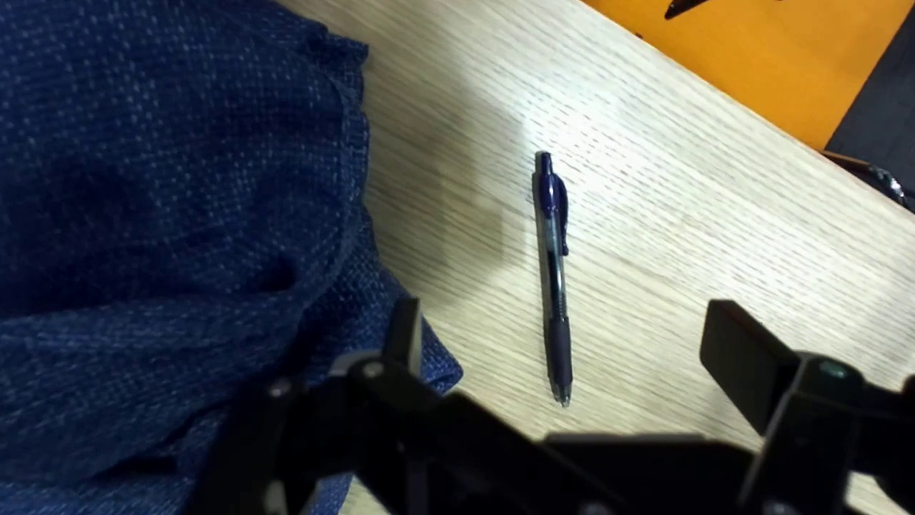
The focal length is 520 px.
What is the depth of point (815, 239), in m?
0.303
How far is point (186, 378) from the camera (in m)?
0.189
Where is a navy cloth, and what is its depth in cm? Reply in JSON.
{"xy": [189, 254], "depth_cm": 18.4}
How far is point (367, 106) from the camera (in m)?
0.256
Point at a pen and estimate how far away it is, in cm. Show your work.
Pixel: (551, 201)
Edges: (547, 152), (566, 406)
Size in pixels = sqrt((566 - 547)^2 + (406 - 152)^2) = 255 px
True size ≈ 14.6 cm
Depth = focal length * true size / size in pixels = 520 * 14.6 / 255 = 29.8 cm
